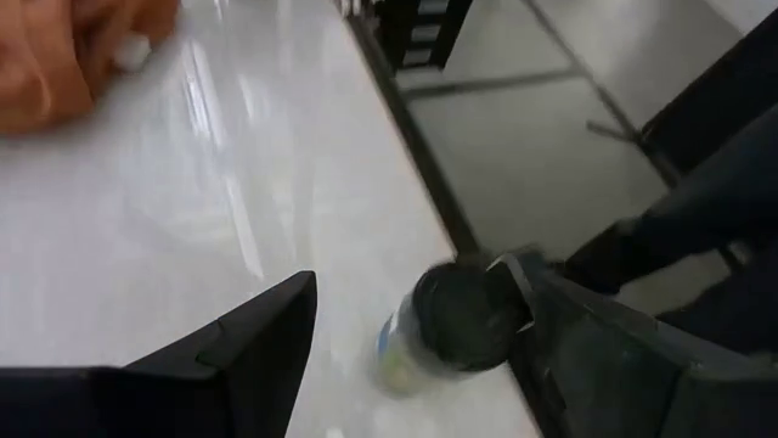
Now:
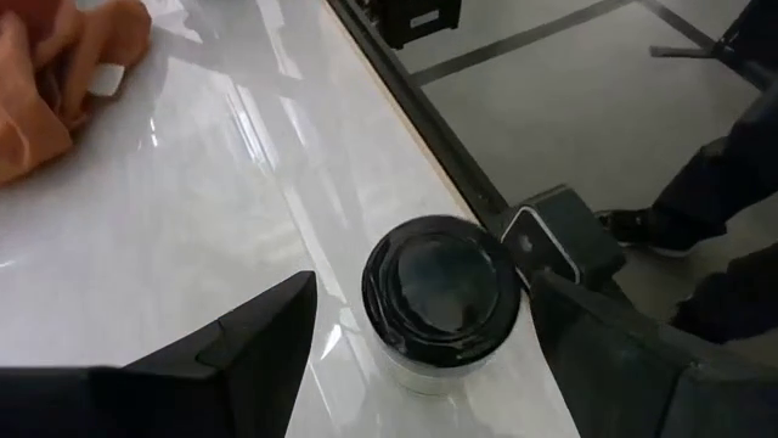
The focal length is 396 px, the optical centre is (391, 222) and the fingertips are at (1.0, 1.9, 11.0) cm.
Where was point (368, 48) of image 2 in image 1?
[374, 65]
